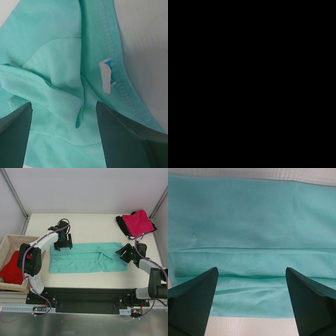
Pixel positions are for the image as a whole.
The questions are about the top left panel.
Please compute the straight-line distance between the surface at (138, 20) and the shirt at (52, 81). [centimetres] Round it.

11

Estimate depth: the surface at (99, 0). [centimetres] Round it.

14

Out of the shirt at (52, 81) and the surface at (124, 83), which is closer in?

surface at (124, 83)

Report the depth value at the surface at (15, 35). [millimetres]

232

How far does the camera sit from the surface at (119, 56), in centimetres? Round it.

14

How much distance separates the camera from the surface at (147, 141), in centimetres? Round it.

6

